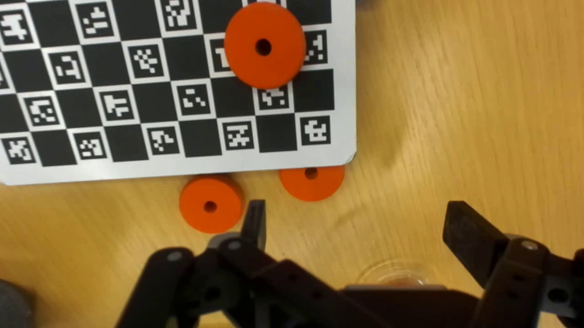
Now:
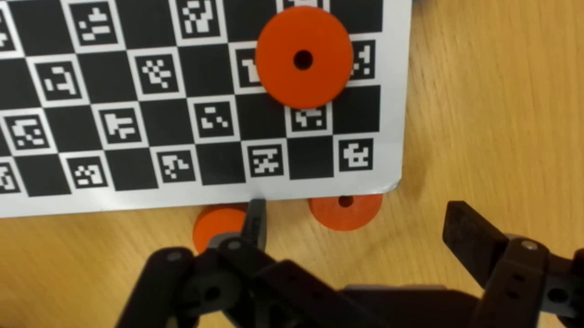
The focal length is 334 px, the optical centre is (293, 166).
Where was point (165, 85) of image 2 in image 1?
[152, 71]
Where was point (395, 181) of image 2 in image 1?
[352, 154]
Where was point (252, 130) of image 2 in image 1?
[225, 108]
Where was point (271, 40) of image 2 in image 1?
[236, 31]
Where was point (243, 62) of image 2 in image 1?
[216, 50]
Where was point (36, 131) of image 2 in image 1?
[49, 110]
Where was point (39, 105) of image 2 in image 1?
[51, 87]
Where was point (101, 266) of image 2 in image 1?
[103, 231]
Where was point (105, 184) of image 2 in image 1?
[104, 156]
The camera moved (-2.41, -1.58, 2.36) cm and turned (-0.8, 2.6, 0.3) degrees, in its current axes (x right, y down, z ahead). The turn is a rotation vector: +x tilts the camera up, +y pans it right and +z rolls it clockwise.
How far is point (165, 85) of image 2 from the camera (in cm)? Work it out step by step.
In image 1: (152, 71)
Lens distortion: small
Corrected for the turn = (152, 71) rotated by (0.8, -2.6, -0.3) degrees = (133, 65)
Disparity in x = 133 − 165 = -32 px
Pixels from centre = 133 − 293 = -160 px
Depth = (focal length × move right − pixels from centre × move ahead) / disparity = (334 × (-2.41) − (-160) × 2.36) / (-32) = (-804.94 − (-377.6)) / (-32) = -427.34 / (-32) = 13.4 cm
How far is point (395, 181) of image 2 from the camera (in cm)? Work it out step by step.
In image 1: (352, 154)
Lens distortion: small
Corrected for the turn = (352, 154) rotated by (0.8, -2.6, -0.3) degrees = (336, 149)
Disparity in x = 336 − 395 = -59 px
Pixels from centre = 336 − 293 = 43 px
Depth = (focal length × move right − pixels from centre × move ahead) / disparity = (334 × (-2.41) − 43 × 2.36) / (-59) = (-804.94 − 101.48) / (-59) = -906.42 / (-59) = 15.4 cm
